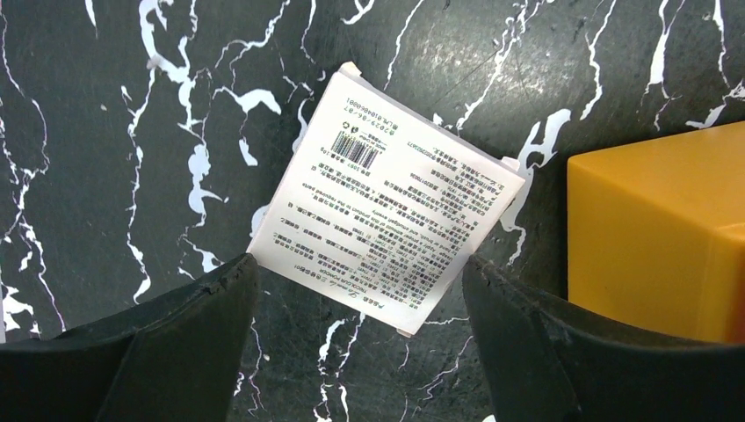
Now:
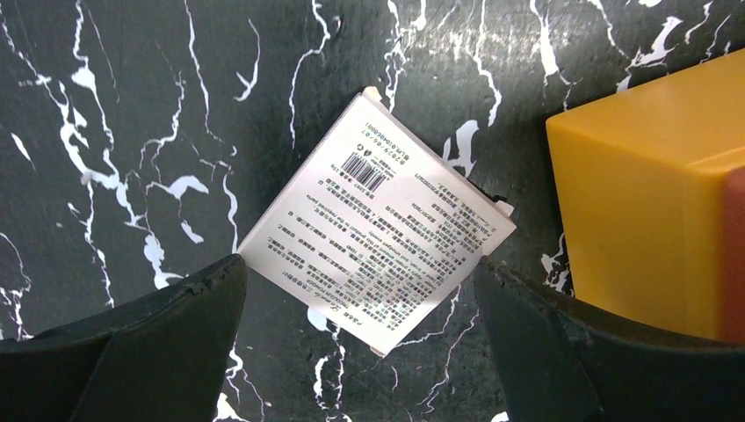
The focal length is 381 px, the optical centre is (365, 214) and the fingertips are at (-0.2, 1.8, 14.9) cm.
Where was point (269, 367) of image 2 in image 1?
[280, 317]
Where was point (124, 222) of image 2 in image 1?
[177, 123]
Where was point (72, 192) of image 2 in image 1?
[130, 75]
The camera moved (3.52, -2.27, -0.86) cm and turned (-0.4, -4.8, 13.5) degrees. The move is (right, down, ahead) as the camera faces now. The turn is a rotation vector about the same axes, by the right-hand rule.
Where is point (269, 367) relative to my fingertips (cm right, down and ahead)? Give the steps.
In image 1: (280, 317)
Lens distortion: small
With the camera's turn undone = (280, 317) rotated by (0.4, 4.8, -13.5) degrees = (338, 326)
Parallax in x = 338 − 269 = 69 px
Pixels from centre = 338 − 365 = -27 px
Depth = (focal length × move right − pixels from centre × move ahead) / parallax = (381 × 3.52 − (-27) × (-0.86)) / 69 = (1341.12 − 23.22) / 69 = 1317.9 / 69 = 19.1 cm
Right of the camera = (x − centre x) × depth / focal length = (269 − 365) × 19.1 / 381 = -4.8 cm
Down from the camera = (y − centre y) × depth / focal length = (367 − 214) × 19.1 / 381 = 7.7 cm
From the fingertips = (right, down, depth) − fingertips = (-4.8, 7.7, 19.1) − (-0.2, 1.8, 14.9) = (-4.6, 5.9, 4.2) cm
Between the fingers? no
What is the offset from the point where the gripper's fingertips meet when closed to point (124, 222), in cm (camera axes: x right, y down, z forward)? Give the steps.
In image 1: (177, 123)
Lens distortion: small
With the camera's turn undone = (177, 123) rotated by (0.4, 4.8, -13.5) degrees = (199, 165)
Parallax in x = 199 − 124 = 75 px
Pixels from centre = 199 − 365 = -166 px
Depth = (focal length × move right − pixels from centre × move ahead) / parallax = (381 × 3.52 − (-166) × (-0.86)) / 75 = (1341.12 − 142.76) / 75 = 1198.36 / 75 = 16.0 cm
Right of the camera ≈ -10.3 cm
Down from the camera ≈ 0.3 cm
From the fingertips = (right, down, depth) − fingertips = (-10.3, 0.3, 16.0) − (-0.2, 1.8, 14.9) = (-10.1, -1.5, 1.1) cm
Between the fingers? no
